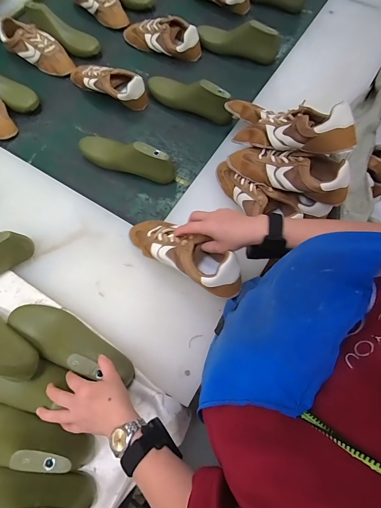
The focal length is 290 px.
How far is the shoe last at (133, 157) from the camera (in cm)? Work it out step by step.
Opposite edges: (78, 144), (175, 170)
Physical span ≈ 24.9 cm
Apparent span = sqrt((175 - 78)^2 + (170 - 144)^2) = 100 px
Distance from the camera = focal length * physical span / apparent span = 290 * 24.9 / 100 = 72.2 cm
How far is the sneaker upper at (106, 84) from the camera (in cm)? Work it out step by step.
Opposite edges: (71, 72), (148, 104)
Physical span ≈ 23.5 cm
Apparent span = sqrt((148 - 71)^2 + (104 - 72)^2) = 83 px
Distance from the camera = focal length * physical span / apparent span = 290 * 23.5 / 83 = 82.1 cm
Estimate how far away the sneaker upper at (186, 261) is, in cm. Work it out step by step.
Opposite edges: (133, 226), (241, 286)
Physical span ≈ 22.9 cm
Apparent span = sqrt((241 - 133)^2 + (286 - 226)^2) = 124 px
Distance from the camera = focal length * physical span / apparent span = 290 * 22.9 / 124 = 53.6 cm
